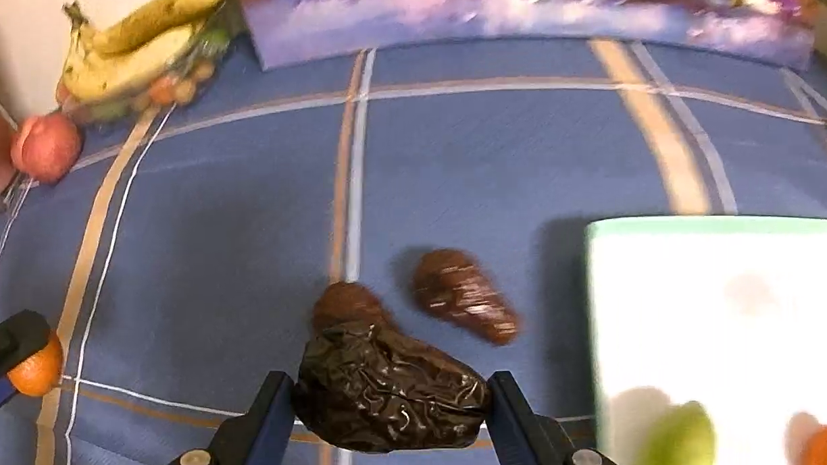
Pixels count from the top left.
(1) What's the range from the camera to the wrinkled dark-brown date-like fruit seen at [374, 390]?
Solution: 10.5 centimetres.
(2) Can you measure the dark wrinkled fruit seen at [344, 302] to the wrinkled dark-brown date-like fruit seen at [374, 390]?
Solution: 8.9 centimetres.
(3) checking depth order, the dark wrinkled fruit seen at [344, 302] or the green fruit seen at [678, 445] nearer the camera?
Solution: The green fruit.
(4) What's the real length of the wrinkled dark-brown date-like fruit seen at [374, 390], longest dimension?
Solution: 5.3 centimetres.
